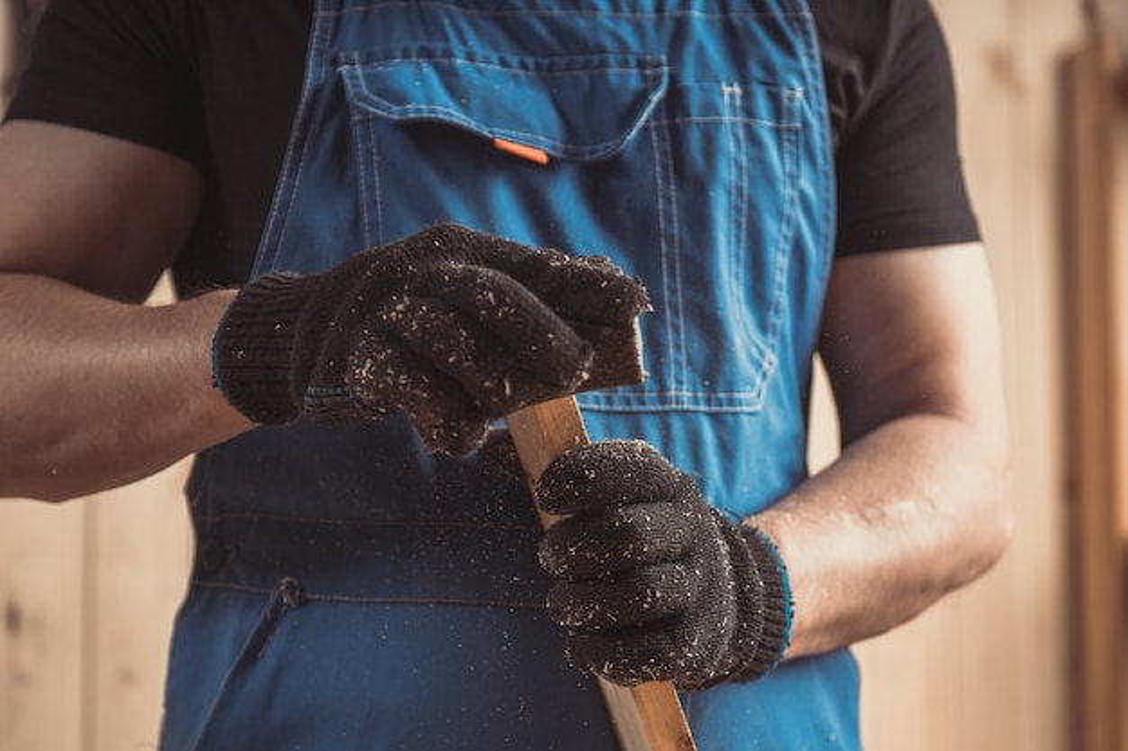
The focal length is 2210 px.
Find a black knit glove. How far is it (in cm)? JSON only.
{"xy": [424, 334], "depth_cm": 91.0}
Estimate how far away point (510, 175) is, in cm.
113.7
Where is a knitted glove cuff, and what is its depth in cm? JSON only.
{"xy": [768, 606], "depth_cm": 108.1}
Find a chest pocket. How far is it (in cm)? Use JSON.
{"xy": [600, 190], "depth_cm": 115.3}
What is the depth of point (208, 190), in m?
1.180
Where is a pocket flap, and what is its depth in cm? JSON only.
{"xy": [516, 96], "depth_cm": 114.7}
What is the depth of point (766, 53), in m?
1.198
